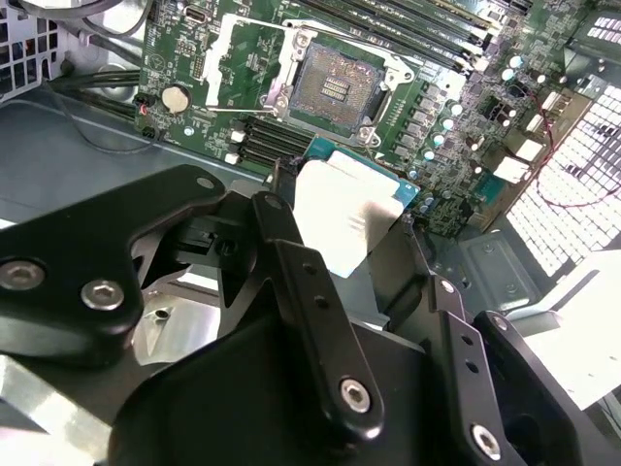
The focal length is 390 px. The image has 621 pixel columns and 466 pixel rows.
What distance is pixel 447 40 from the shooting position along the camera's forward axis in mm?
270

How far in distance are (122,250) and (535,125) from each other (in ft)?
1.02

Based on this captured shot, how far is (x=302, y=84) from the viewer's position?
0.29 m

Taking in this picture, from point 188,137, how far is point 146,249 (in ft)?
0.84

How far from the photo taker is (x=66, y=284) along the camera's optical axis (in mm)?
64

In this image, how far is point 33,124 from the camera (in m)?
0.28

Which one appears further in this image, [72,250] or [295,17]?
[295,17]

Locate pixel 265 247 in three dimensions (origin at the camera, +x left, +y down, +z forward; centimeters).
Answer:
(1.1, 0.4, 9.5)

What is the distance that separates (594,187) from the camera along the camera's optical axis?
0.24 meters

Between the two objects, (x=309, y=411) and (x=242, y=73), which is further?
(x=242, y=73)

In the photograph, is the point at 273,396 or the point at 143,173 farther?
the point at 143,173

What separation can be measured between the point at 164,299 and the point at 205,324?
0.195 feet

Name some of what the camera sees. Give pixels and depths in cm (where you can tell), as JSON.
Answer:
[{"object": "cpu cover", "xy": [245, 53], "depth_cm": 28.0}, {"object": "thin wire locking lever", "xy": [240, 110]}]

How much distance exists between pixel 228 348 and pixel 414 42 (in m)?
0.27

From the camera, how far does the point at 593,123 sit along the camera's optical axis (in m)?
0.25

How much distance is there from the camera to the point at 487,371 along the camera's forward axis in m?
0.09

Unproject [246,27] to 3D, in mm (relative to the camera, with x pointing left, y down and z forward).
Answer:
(44, -144, 270)

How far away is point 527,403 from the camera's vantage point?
93 millimetres
